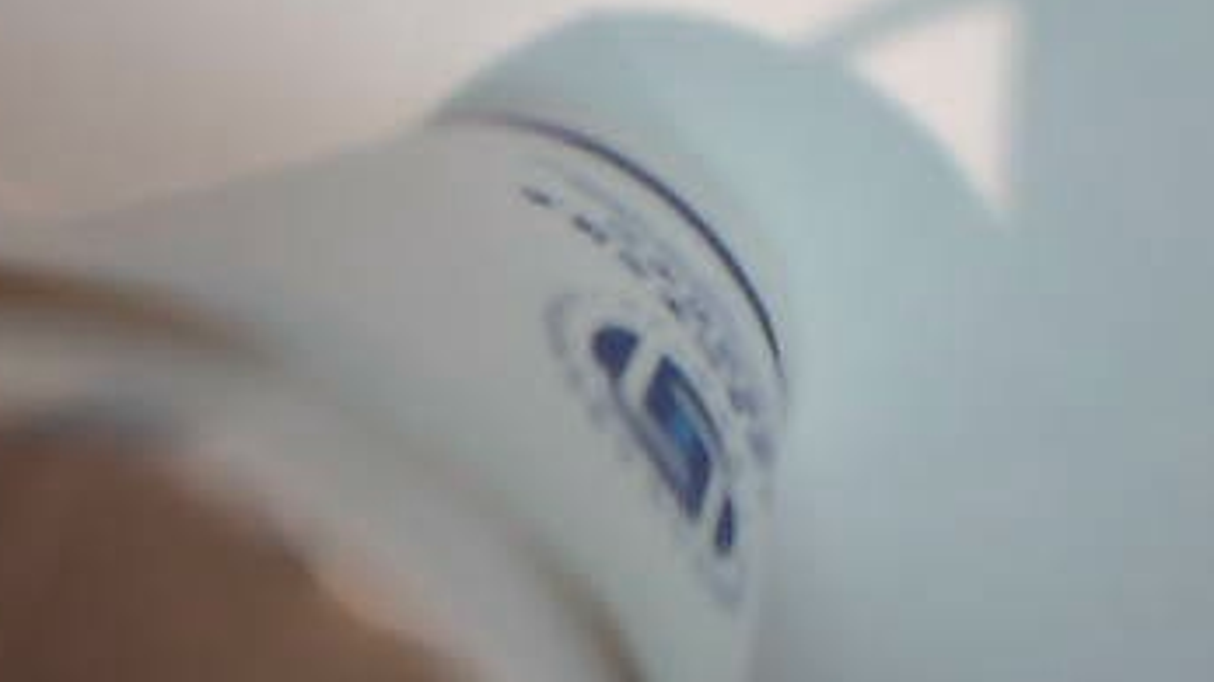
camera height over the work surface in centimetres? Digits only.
15.6

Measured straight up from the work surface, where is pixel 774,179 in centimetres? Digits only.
0.0

